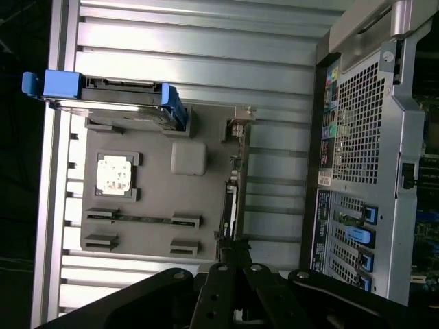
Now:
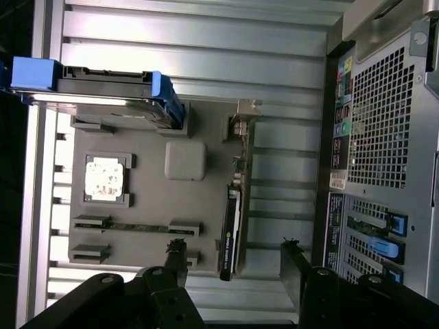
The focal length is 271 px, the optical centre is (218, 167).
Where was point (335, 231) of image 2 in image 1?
[322, 224]
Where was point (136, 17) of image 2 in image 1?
[143, 28]
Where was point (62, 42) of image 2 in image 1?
[76, 50]
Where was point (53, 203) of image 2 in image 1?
[66, 197]
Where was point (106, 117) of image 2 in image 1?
[118, 120]
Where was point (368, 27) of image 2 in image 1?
[352, 41]
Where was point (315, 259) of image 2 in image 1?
[304, 250]
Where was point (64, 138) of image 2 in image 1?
[77, 138]
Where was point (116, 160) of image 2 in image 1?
[124, 158]
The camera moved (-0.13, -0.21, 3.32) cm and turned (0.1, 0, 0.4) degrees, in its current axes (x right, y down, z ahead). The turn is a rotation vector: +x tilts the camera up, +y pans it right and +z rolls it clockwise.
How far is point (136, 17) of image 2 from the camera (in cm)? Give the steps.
Same point in image 1: (143, 28)
Lens distortion: small
Without the rotation = (143, 28) rotated by (-0.1, 0, -0.4) degrees = (142, 29)
Shift in y = 29 − 17 = 12 px
Pixels from centre = 29 − 167 = -138 px
Depth = (focal length × move down − pixels from centre × move ahead) / shift = (271 × (-0.21) − (-138) × 3.32) / 12 = (-56.91 − (-458.16)) / 12 = 401.25 / 12 = 33.4 cm
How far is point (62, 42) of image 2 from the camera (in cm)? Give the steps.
Same point in image 1: (76, 50)
Lens distortion: small
Without the rotation = (76, 50) rotated by (-0.1, 0, -0.4) degrees = (75, 52)
Shift in x = 75 − 62 = 13 px
Pixels from centre = 75 − 218 = -143 px
Depth = (focal length × move right − pixels from centre × move ahead) / shift = (271 × (-0.13) − (-143) × 3.32) / 13 = (-35.23 − (-474.76)) / 13 = 439.53 / 13 = 33.8 cm
